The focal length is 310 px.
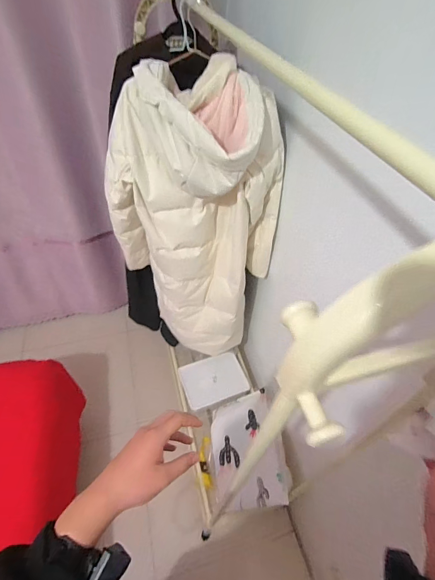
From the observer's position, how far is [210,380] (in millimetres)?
1475

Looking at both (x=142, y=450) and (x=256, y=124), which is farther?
(x=256, y=124)

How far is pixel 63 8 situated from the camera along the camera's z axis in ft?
3.364

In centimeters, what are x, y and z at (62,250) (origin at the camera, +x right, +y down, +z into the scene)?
(-84.1, -21.7, 169.1)

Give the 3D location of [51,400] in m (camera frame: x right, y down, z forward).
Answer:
(-0.664, 0.444, 1.246)

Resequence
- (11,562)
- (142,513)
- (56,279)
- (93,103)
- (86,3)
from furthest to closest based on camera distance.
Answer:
(56,279) > (142,513) > (93,103) > (86,3) > (11,562)

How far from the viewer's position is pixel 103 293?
199.0 cm

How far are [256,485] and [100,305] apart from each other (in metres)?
1.418

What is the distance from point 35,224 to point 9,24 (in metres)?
0.773

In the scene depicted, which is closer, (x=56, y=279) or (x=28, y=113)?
(x=28, y=113)

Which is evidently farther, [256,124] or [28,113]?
[28,113]

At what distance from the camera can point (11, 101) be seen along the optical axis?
120.8 cm

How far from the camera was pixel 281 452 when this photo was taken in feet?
4.002

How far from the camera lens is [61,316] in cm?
202.4

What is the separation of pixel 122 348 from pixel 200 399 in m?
0.629

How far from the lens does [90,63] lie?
1133mm

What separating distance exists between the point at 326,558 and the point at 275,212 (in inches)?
50.15

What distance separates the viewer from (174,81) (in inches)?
33.27

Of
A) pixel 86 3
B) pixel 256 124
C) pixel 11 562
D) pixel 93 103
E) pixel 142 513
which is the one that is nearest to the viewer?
pixel 11 562

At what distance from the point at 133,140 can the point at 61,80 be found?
592 mm

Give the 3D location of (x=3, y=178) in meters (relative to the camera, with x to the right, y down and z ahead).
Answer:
(-0.952, -0.496, 1.381)

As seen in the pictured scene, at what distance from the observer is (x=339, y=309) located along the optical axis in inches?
8.00

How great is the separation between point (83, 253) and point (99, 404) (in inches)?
33.19
